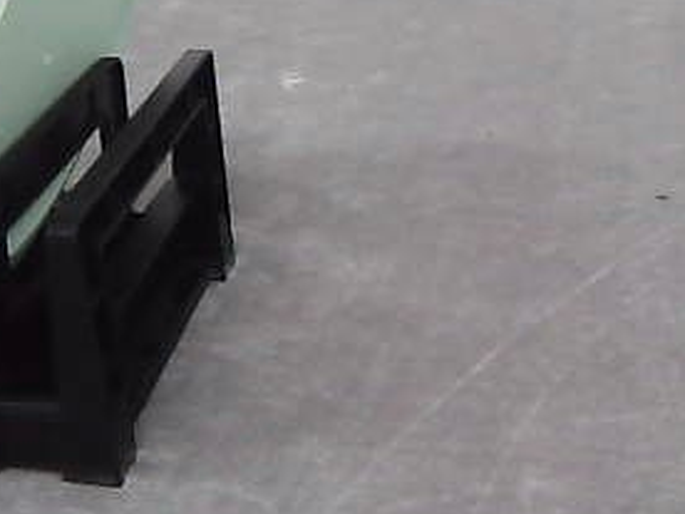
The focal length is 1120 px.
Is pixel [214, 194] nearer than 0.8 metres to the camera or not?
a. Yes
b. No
a. Yes
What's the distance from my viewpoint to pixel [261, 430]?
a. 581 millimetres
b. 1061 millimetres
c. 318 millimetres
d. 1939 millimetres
c. 318 millimetres
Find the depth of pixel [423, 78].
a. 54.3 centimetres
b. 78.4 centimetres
a. 54.3 centimetres
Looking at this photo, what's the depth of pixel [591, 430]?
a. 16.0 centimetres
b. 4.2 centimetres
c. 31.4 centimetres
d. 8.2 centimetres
c. 31.4 centimetres
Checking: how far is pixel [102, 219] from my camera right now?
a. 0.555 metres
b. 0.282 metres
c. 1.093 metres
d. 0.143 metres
b. 0.282 metres
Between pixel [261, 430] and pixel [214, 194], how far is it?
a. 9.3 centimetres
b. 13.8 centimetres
a. 9.3 centimetres
